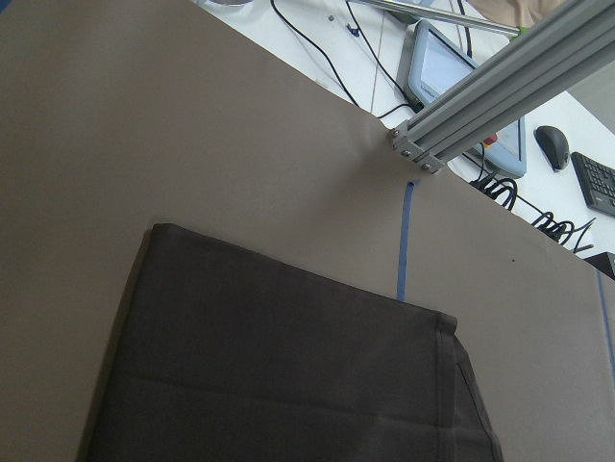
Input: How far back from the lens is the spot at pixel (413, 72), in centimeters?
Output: 76.6
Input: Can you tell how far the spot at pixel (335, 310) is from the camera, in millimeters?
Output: 390
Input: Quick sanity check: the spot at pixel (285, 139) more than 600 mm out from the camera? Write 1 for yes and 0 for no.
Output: 0
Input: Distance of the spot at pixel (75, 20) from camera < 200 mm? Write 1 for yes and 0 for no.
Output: 0
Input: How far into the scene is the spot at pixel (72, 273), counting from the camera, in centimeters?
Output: 28.4
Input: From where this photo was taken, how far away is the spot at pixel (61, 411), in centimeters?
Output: 25.5
